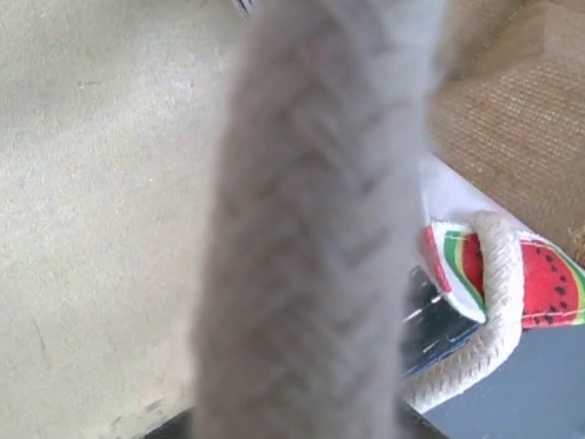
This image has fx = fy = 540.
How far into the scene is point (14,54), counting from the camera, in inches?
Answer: 7.1
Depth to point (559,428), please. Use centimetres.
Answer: 65.8
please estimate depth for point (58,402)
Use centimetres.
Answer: 25.8
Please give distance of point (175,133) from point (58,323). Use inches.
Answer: 3.8
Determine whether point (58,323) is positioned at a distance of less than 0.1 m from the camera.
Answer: No
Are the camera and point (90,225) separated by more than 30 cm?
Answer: No
